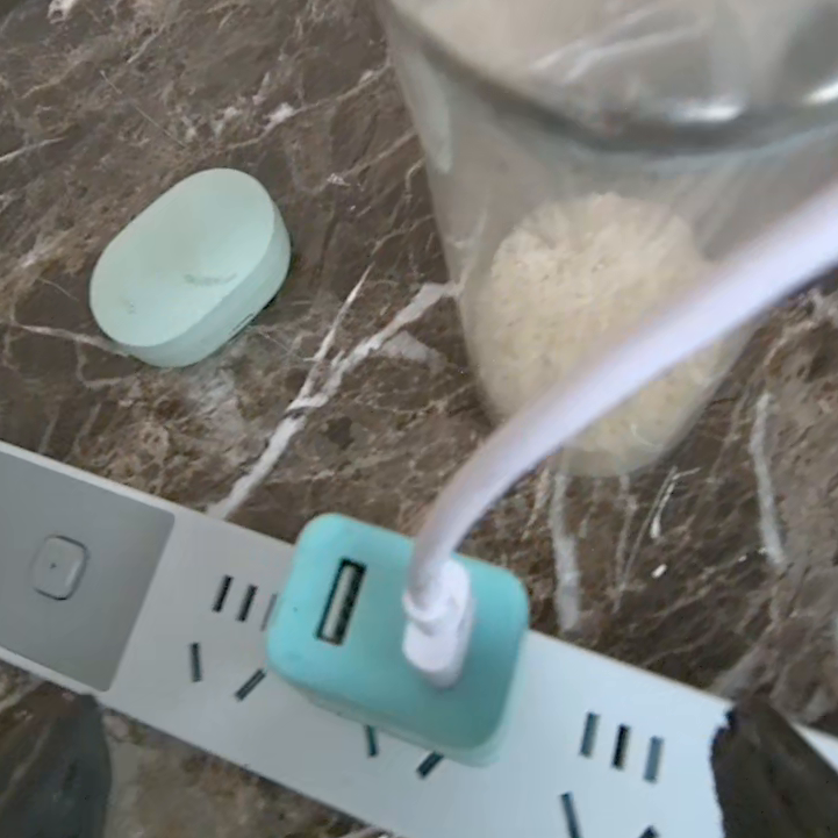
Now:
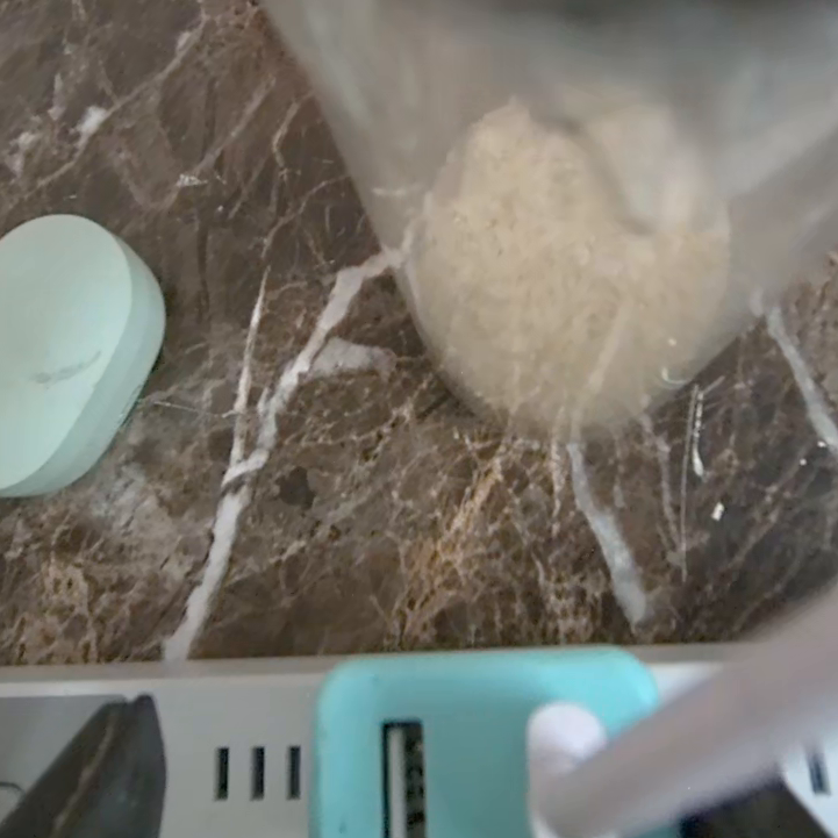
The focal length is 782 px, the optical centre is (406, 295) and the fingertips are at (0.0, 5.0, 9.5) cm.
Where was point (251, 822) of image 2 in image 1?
[231, 634]
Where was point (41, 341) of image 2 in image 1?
[197, 253]
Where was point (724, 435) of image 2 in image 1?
[685, 514]
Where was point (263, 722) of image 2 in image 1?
[262, 569]
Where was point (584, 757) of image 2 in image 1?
[453, 594]
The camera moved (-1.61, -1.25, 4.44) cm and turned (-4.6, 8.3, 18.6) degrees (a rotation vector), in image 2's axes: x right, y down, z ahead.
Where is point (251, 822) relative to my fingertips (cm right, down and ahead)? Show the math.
In image 1: (231, 634)
Lens distortion: small
With the camera's turn undone = (231, 634) rotated by (4.6, -8.3, -18.6) degrees = (227, 628)
Parallax in y = 628 − 822 = -194 px
Pixels from centre = 628 − 295 = 333 px
Depth = (focal length × move down − pixels from centre × move ahead) / parallax = (782 × (-1.25) − 333 × 4.44) / (-194) = (-977.5 − 1478.52) / (-194) = -2456.02 / (-194) = 12.7 cm
Right of the camera ≈ -2.5 cm
Down from the camera ≈ 8.0 cm
Offset = (right, down, depth) − fingertips = (-2.5, 8.0, 12.7) − (0.0, 5.0, 9.5) = (-2.5, 3.0, 3.2) cm
Between the fingers? no
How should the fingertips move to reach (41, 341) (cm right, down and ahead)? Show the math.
In image 1: (197, 253)
Lens distortion: small, but non-square pixels can throw off triangulation
Estimated depth ≈ 16.6 cm
Right of the camera = (x − centre x) × depth / focal length = (41 − 406) × 16.6 / 782 = -7.7 cm
Down from the camera = (y − centre y) × depth / focal length = (341 − 295) × 16.6 / 782 = 1.0 cm
Offset = (right, down, depth) − fingertips = (-7.7, 1.0, 16.6) − (0.0, 5.0, 9.5) = (-7.7, -4.0, 7.1) cm
Between the fingers? no
